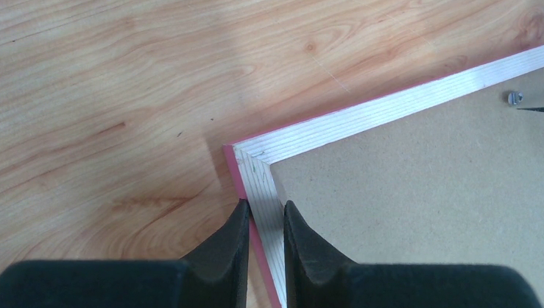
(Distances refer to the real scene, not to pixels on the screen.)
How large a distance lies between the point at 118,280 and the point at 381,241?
17.4 centimetres

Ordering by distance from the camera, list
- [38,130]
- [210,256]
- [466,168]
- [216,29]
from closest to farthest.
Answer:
1. [210,256]
2. [38,130]
3. [216,29]
4. [466,168]

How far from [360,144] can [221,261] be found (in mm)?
123

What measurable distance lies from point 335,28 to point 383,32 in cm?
3.4

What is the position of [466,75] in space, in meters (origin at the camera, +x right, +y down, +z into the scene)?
(0.118, -0.048, 0.194)

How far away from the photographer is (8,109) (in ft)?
0.401

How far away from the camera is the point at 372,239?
18.1cm

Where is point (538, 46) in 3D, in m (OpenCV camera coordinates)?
(0.203, -0.082, 0.242)

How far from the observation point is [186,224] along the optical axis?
0.149m

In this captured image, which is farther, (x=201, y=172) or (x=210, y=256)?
(x=201, y=172)

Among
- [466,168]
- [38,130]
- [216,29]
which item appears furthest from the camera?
[466,168]

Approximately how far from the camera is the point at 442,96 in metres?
0.187

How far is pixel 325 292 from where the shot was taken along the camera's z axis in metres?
0.045

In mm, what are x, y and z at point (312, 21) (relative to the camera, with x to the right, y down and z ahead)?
(21, -70, 170)

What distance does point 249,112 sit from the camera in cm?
15.9

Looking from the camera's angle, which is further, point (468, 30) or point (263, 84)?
point (468, 30)

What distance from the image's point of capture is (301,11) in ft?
0.549

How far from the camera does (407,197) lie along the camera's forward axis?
189 millimetres

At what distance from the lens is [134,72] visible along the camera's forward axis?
0.139m

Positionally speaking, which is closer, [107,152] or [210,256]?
[210,256]

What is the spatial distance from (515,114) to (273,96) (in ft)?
0.587

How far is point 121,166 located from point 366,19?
0.152 m

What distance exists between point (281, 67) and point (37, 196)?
0.405 ft
